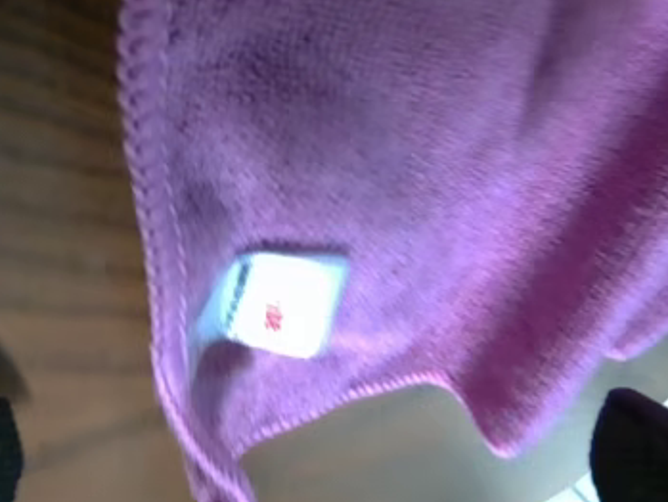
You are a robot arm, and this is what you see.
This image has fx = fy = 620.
Q1. you're the gripper. is the white tag at column 270, row 309 less than 4.1 centimetres from your fingertips? (Y/N)
A1. Y.

Q2. you're the gripper. is the cloth at column 508, row 75 less than 3 centimetres from your fingertips? (Y/N)
A2. N.

